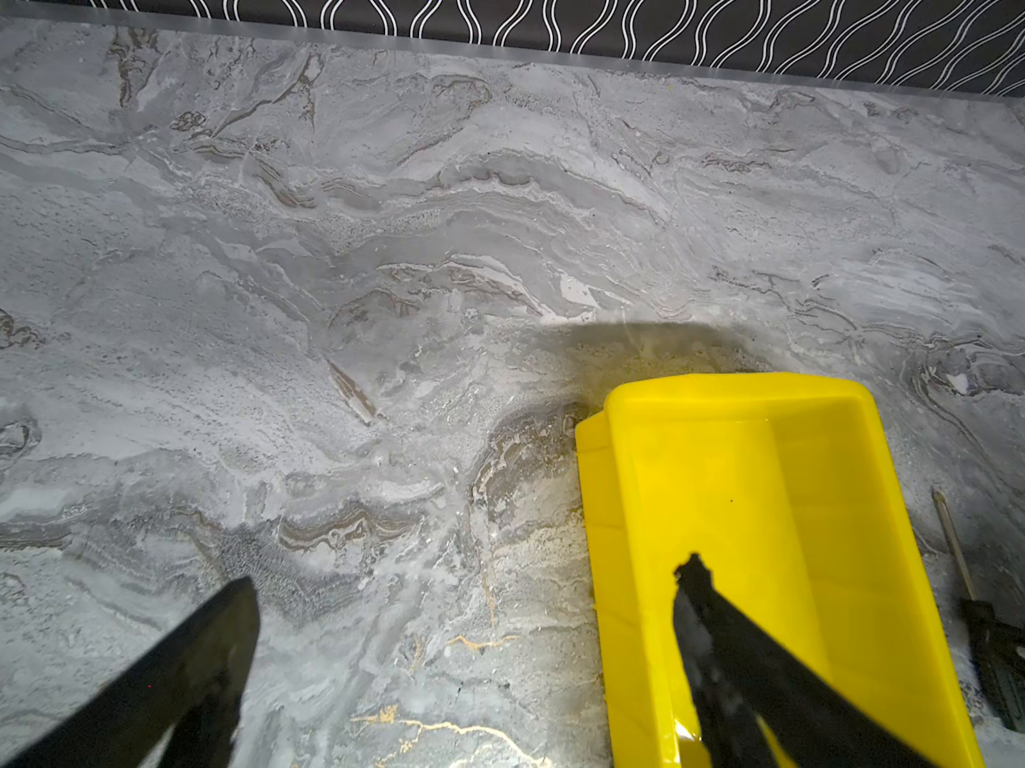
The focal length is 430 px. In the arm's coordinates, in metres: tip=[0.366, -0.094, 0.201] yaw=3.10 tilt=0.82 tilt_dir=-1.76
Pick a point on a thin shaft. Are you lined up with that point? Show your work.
Thin shaft: at (938, 497)
Spot straight below the gripper: (426, 559)
Gap right in the picture ≈ 0.391 m
Gap up in the picture ≈ 0.034 m
Picture right, in the arm's axes = (cos(yaw), sin(yaw)) = (cos(3.10), sin(3.10)) = (-0.999, 0.042)
Picture up, in the arm's axes = (-sin(yaw), cos(yaw)) = (-0.042, -0.999)
Move = gap right × picture right + gap up × picture up = 0.391 × (-0.999, 0.042) + 0.034 × (-0.042, -0.999) = (-0.392, -0.018) m
Goal = tip + move = (0.366, -0.094) + (-0.392, -0.018) = (-0.026, -0.112) m
Length of the move = √((-0.392)² + (-0.018)²) = 0.392 m
Lined up (within 0.02 m)? 0.392 ≥ 0.02, so no
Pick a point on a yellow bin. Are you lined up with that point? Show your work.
Yellow bin: at (742, 468)
Spot straight below the gripper: (426, 559)
Gap right in the picture ≈ 0.232 m
Gap up in the picture ≈ 0.055 m
Picture right, in the arm's axes = (cos(yaw), sin(yaw)) = (cos(3.10), sin(3.10)) = (-0.999, 0.042)
Picture up, in the arm's axes = (-sin(yaw), cos(yaw)) = (-0.042, -0.999)
Move = gap right × picture right + gap up × picture up = 0.232 × (-0.999, 0.042) + 0.055 × (-0.042, -0.999) = (-0.234, -0.045) m
Goal = tip + move = (0.366, -0.094) + (-0.234, -0.045) = (0.132, -0.139) m
Length of the move = √((-0.234)² + (-0.045)²) = 0.238 m
Lined up (within 0.02 m)? 0.238 ≥ 0.02, so no
